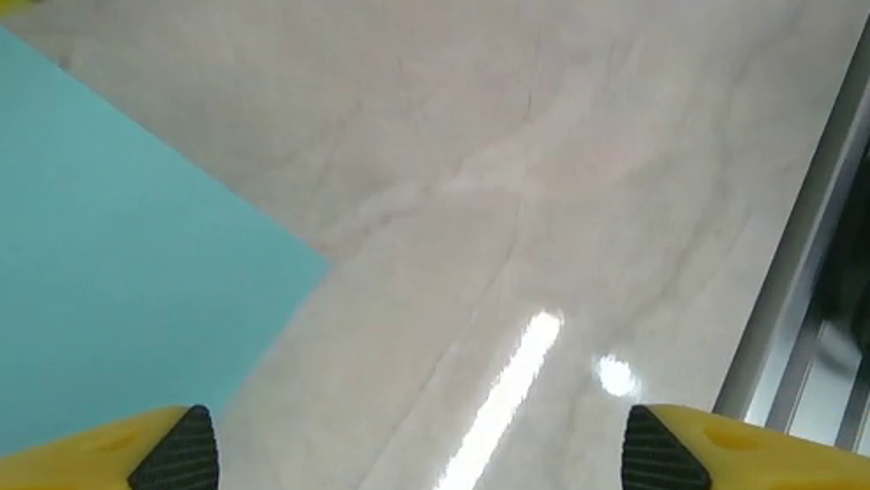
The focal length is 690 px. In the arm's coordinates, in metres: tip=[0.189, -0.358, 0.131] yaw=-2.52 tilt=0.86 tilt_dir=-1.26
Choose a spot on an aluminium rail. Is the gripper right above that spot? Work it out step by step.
Aluminium rail: pixel (840, 191)
Going straight down, the gripper lands at: (279, 439)
Offset right in the picture ≈ 0.231 m
Offset up in the picture ≈ 0.098 m
Picture right, in the arm's axes = (cos(yaw), sin(yaw)) = (cos(-2.52), sin(-2.52)) = (-0.813, -0.582)
Picture up, in the arm's axes = (-sin(yaw), cos(yaw)) = (0.582, -0.813)
Move = offset right × picture right + offset up × picture up = 0.231 × (-0.813, -0.582) + 0.098 × (0.582, -0.813) = (-0.131, -0.214) m
Goal = tip + move = (0.189, -0.358) + (-0.131, -0.214) = (0.058, -0.572) m
Length of the move = √((-0.131)² + (-0.214)²) = 0.251 m
Lined up (within 0.02 m)? 0.251 ≥ 0.02, so no
